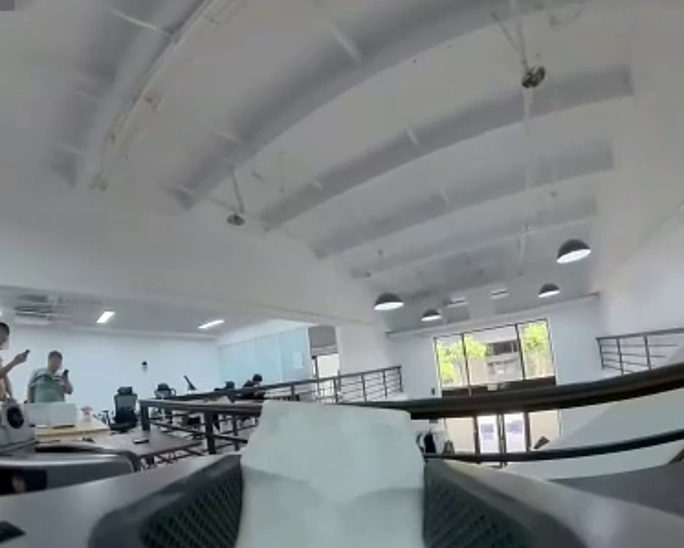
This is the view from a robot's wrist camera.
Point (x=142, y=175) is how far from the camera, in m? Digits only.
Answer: 2.90
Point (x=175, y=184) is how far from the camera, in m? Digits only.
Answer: 3.21
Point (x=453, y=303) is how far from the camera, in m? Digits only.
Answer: 6.27
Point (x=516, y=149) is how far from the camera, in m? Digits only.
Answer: 3.36
